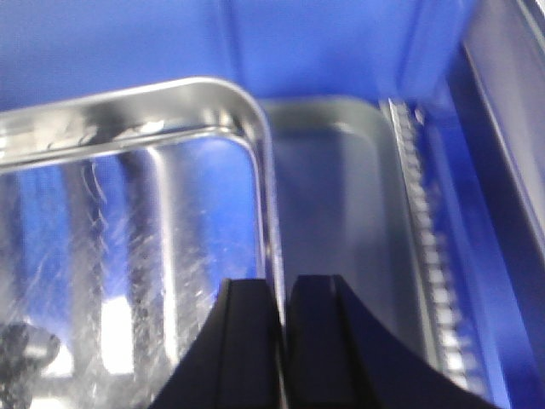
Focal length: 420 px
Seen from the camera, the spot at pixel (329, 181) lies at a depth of 245 mm.
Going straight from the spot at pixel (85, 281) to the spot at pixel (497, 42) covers 246 mm.
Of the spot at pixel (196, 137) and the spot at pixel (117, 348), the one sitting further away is the spot at pixel (196, 137).
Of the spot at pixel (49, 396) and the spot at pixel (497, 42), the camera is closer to the spot at pixel (49, 396).
